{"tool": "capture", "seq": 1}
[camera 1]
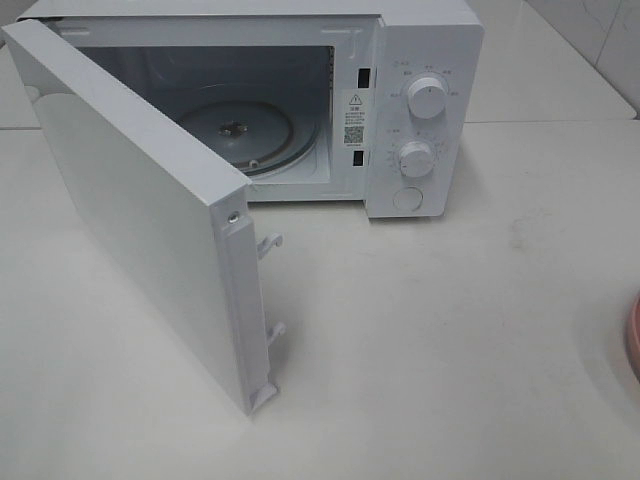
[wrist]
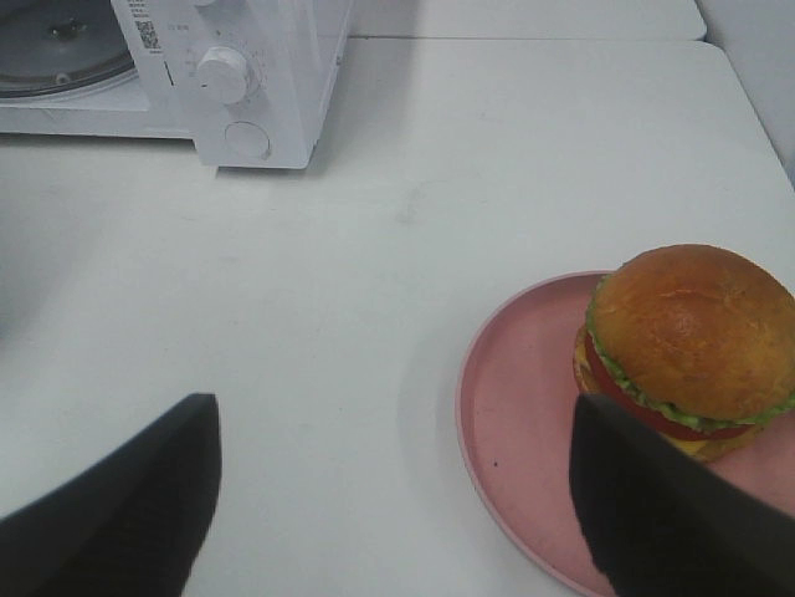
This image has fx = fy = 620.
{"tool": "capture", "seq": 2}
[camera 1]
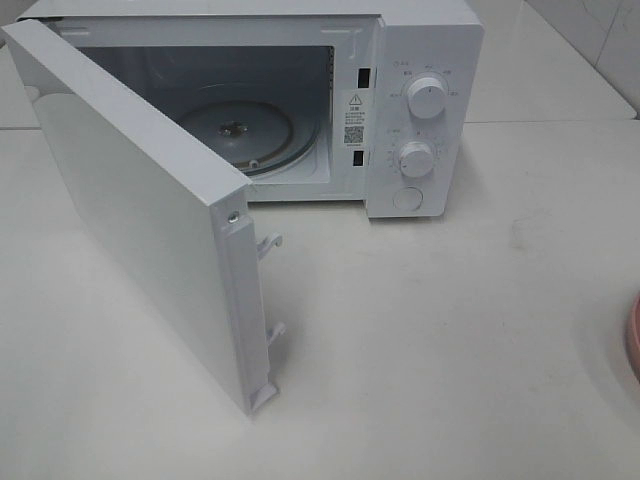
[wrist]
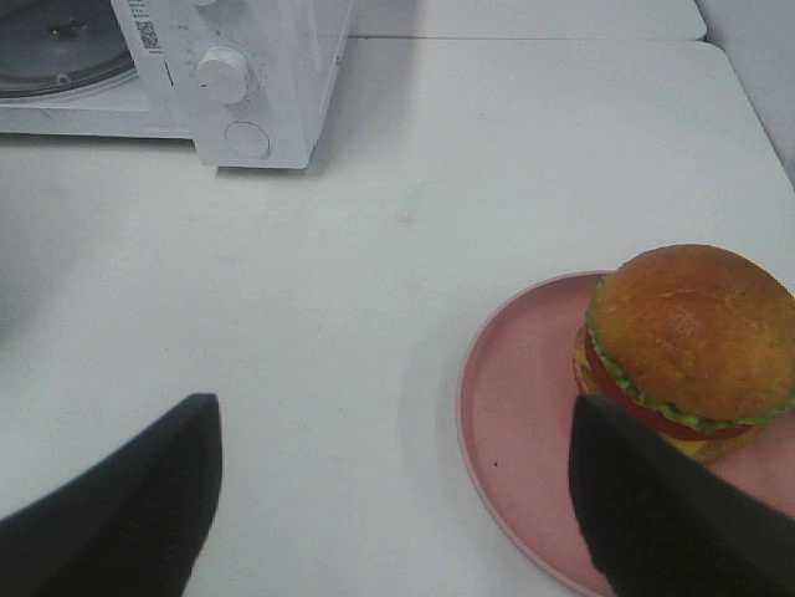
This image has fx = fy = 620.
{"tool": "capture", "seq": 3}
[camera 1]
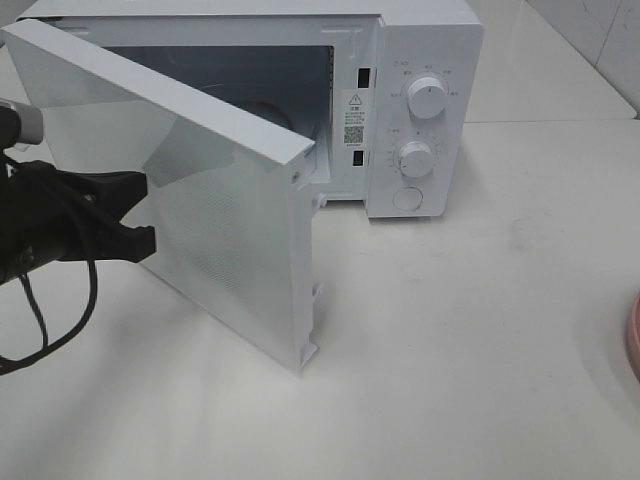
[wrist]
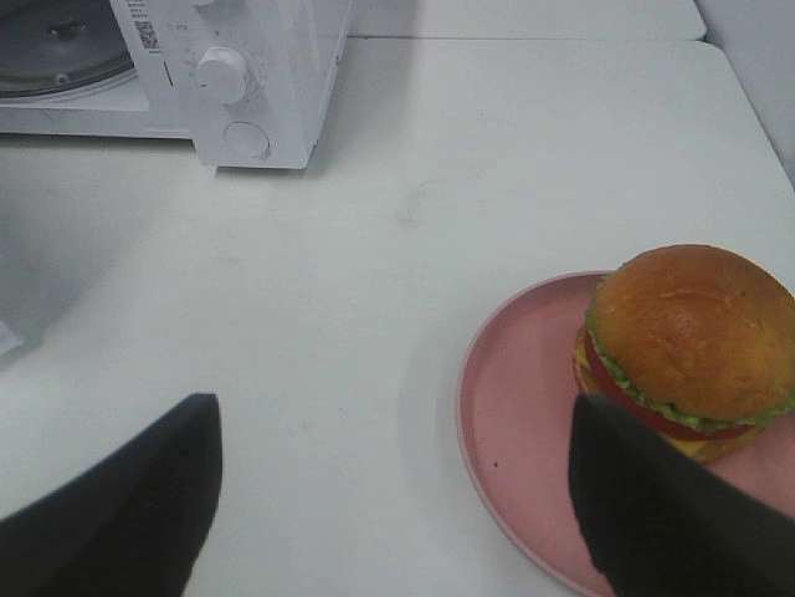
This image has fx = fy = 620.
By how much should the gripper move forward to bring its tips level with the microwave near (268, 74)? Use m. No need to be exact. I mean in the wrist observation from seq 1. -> The approach-axis offset between the TCP and the microwave near (268, 74) is 0.38 metres.
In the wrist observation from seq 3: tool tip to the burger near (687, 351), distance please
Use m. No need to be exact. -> Straight-line range from the fingertips to the burger near (687, 351): 0.23 metres.
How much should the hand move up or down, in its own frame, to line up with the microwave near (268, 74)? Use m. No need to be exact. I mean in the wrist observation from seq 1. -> In the wrist camera image, the vertical offset of the microwave near (268, 74) from the gripper's pointing line is 0.05 metres up.
